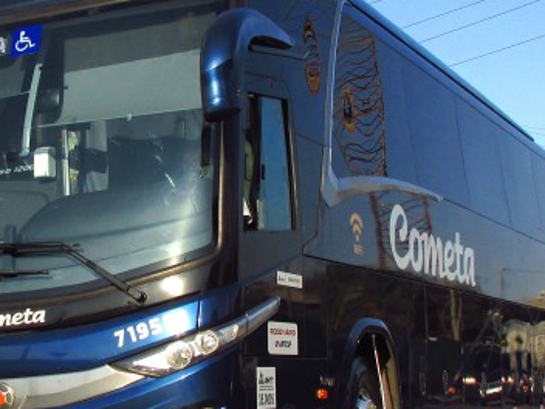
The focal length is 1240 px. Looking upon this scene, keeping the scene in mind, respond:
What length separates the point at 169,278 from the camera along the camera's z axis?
6903 millimetres

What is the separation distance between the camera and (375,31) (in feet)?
33.5

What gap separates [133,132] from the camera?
730 cm

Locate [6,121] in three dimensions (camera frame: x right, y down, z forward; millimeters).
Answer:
(-1641, -513, 7569)

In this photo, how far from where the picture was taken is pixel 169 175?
717cm

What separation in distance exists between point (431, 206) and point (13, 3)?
173 inches

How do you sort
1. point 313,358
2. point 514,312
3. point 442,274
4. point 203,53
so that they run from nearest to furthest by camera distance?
point 203,53
point 313,358
point 442,274
point 514,312

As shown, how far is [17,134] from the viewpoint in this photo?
296 inches

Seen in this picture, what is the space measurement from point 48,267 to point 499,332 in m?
6.90

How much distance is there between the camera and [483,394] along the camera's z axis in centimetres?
1200

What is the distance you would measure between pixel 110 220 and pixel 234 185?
75cm

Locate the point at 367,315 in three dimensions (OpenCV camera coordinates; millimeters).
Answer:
(694, 809, 9086)

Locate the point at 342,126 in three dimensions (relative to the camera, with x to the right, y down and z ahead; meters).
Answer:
(0.51, -0.56, 9.00)

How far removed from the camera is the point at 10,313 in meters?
7.07

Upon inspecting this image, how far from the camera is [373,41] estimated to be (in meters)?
10.1

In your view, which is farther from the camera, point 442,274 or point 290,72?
point 442,274

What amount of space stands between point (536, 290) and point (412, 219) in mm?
4785

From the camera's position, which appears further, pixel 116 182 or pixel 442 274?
pixel 442 274

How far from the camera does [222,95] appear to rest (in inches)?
259

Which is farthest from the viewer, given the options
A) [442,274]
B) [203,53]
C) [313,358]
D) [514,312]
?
[514,312]

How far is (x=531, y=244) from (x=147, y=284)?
8.64 metres

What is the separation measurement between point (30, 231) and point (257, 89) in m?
1.65

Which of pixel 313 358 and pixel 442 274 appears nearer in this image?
pixel 313 358
